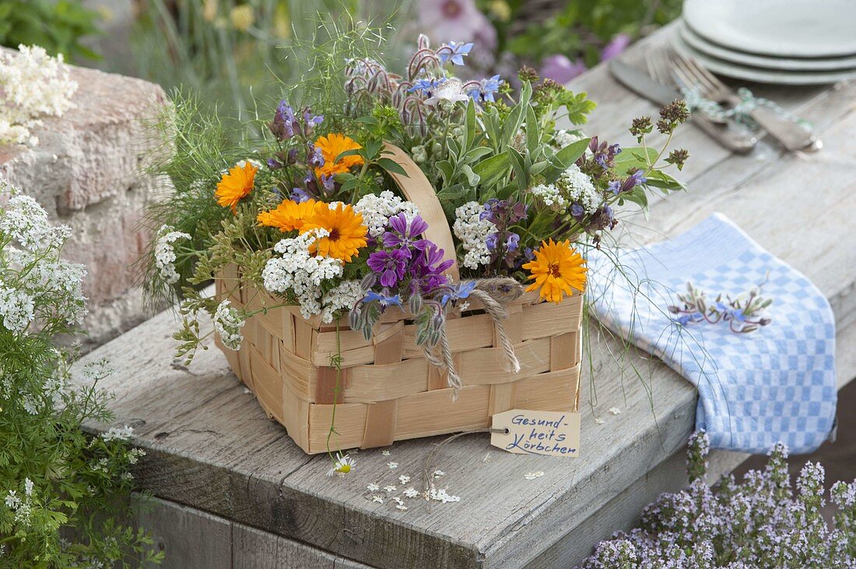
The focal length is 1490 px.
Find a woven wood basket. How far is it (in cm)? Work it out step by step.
Location: (398, 361)
Opposite edges: (231, 366), (578, 354)
Apparent size = sqrt((578 - 231)**2 + (366 - 354)**2) = 347 px
Actual size ~ 26.6 cm
Depth = focal length * actual size / apparent size = 1490 * 26.6 / 347 = 114.2 cm
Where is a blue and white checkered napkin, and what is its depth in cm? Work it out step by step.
Location: (718, 356)
Opposite edges: (593, 252), (831, 424)
Apparent size = sqrt((831 - 593)**2 + (424 - 252)**2) = 294 px
Actual size ~ 26.5 cm
Depth = focal length * actual size / apparent size = 1490 * 26.5 / 294 = 134.3 cm
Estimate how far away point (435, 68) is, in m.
1.148
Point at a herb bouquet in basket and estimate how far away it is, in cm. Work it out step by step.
Location: (398, 247)
Opposite edges: (154, 286), (676, 183)
Apparent size = sqrt((676 - 154)**2 + (286 - 183)**2) = 532 px
Actual size ~ 40.2 cm
Depth = focal length * actual size / apparent size = 1490 * 40.2 / 532 = 112.6 cm
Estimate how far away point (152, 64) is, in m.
2.242
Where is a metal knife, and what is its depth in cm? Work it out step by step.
Location: (669, 95)
Opposite edges: (609, 64), (752, 148)
Apparent size = sqrt((752 - 609)**2 + (148 - 64)**2) = 166 px
Actual size ~ 19.3 cm
Depth = focal length * actual size / apparent size = 1490 * 19.3 / 166 = 173.2 cm
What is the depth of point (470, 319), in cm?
111.4
